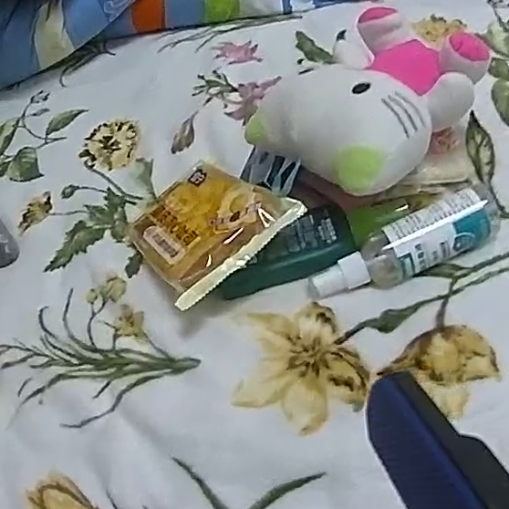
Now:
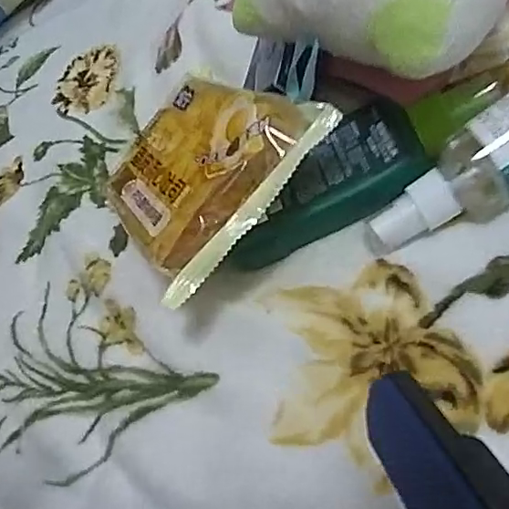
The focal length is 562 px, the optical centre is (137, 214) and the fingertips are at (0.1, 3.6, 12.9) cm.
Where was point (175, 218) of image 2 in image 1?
[188, 255]
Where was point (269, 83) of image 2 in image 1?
[261, 179]
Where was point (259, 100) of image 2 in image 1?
[255, 190]
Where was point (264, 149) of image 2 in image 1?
[255, 221]
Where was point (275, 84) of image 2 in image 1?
[265, 181]
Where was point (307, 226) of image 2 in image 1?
[271, 276]
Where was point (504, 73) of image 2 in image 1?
[416, 200]
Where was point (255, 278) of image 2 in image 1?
[231, 304]
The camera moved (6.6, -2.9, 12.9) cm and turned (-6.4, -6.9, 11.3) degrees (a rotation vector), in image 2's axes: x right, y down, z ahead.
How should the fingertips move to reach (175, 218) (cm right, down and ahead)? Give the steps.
Match in image 1: (188, 255)
Lens distortion: small
With the camera's turn undone = (188, 255) rotated by (6.4, 6.9, -11.3) degrees = (258, 175)
Disparity in x = 258 - 175 = 83 px
Pixels from centre = 258 - 137 = 121 px
Depth = (focal length × move right - pixels from centre × move ahead) / disparity = (562 × 6.6 - 121 × 12.9) / 83 = (3709.2 - 1560.9) / 83 = 2148.3 / 83 = 25.9 cm
Right of the camera = (x - centre x) × depth / focal length = (175 - 137) × 25.9 / 562 = 1.8 cm
Down from the camera = (y - centre y) × depth / focal length = (218 - 214) × 25.9 / 562 = 0.2 cm
From the fingertips = (right, down, depth) - fingertips = (1.8, 0.2, 25.9) - (0.1, 3.6, 12.9) = (1.7, -3.4, 13.0) cm
Is that point where the fingertips would close? no
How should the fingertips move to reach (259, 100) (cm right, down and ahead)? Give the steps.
Match in image 1: (255, 190)
Lens distortion: small
With the camera's turn undone = (255, 190) rotated by (6.4, 6.9, -11.3) degrees = (316, 94)
Disparity in x = 316 - 259 = 57 px
Pixels from centre = 316 - 137 = 179 px
Depth = (focal length × move right - pixels from centre × move ahead) / disparity = (562 × 6.6 - 179 × 12.9) / 57 = (3709.2 - 2309.1) / 57 = 1400.1 / 57 = 24.6 cm
Right of the camera ≈ 5.5 cm
Down from the camera ≈ -5.1 cm
From the fingertips = (right, down, depth) - fingertips = (5.5, -5.1, 24.6) - (0.1, 3.6, 12.9) = (5.4, -8.7, 11.7) cm
Is that point where the fingertips would close? no
